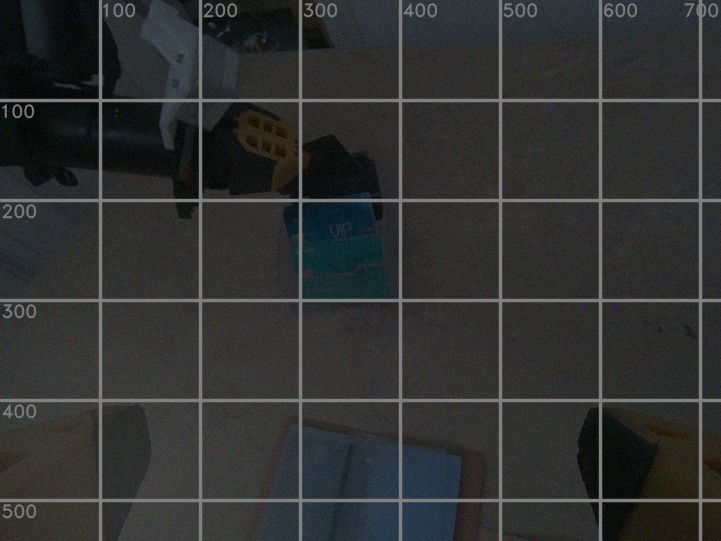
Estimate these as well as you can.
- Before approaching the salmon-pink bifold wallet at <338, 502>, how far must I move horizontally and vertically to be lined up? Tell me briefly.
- Roughly 0.6 inches left and 8.4 inches down.
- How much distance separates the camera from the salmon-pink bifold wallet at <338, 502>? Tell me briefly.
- It's 12.1 inches away.
